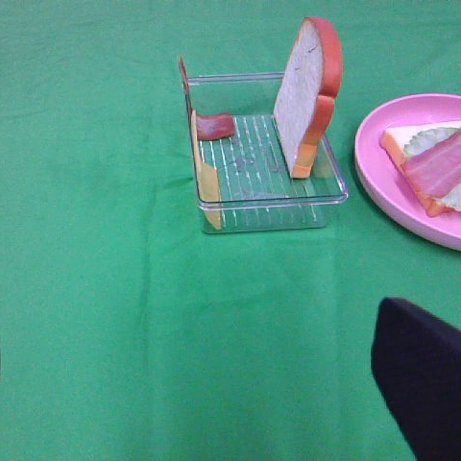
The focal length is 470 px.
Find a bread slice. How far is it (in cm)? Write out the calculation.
Pixel: (308, 90)
Opposite edges: (286, 161), (330, 22)
Size in the image = √((330 − 286)² + (161 − 22)²) = 146 px
True size ≈ 14.0 cm
Depth = focal length × true size / size in the image = 470 × 14.0 / 146 = 45.1 cm
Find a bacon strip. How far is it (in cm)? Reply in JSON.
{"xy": [437, 170], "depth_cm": 45.7}
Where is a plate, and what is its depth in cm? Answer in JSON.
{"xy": [451, 230], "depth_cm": 44.0}
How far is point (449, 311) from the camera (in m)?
0.396
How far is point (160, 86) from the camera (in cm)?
59.5
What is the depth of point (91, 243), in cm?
43.8
